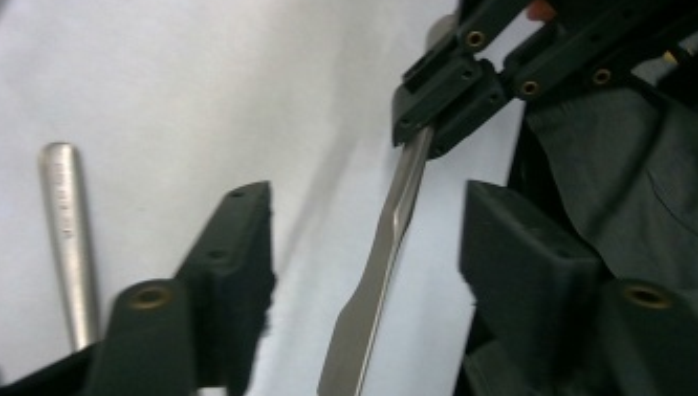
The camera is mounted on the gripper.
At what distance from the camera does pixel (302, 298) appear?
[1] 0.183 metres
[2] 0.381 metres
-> [1] 0.183 metres
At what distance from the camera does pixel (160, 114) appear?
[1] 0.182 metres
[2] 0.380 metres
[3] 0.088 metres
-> [1] 0.182 metres
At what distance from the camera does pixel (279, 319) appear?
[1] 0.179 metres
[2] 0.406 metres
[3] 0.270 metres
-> [1] 0.179 metres
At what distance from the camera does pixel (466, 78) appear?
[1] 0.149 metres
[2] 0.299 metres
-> [1] 0.149 metres
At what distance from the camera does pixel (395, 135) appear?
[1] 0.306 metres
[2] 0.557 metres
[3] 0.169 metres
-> [3] 0.169 metres
